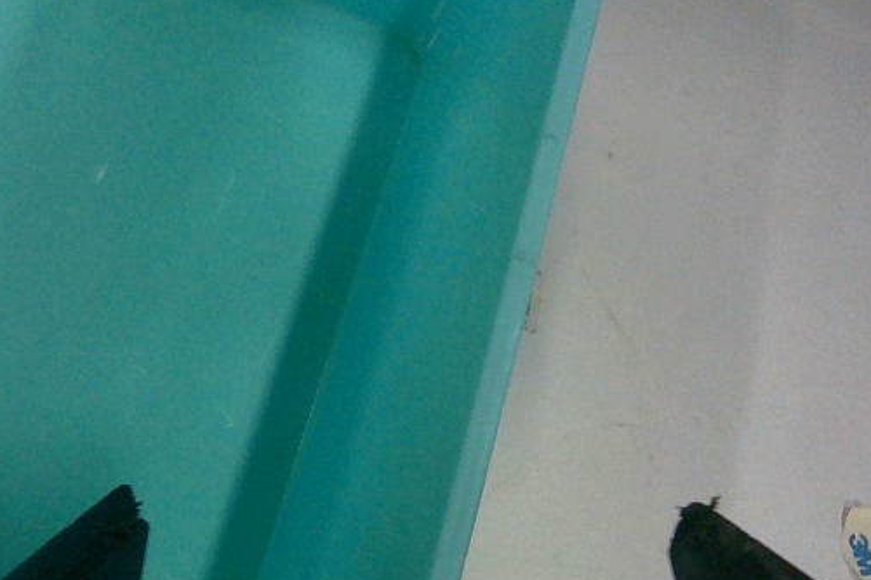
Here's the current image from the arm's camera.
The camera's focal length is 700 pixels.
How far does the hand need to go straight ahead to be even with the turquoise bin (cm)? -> 11
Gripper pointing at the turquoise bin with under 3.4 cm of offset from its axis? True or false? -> False
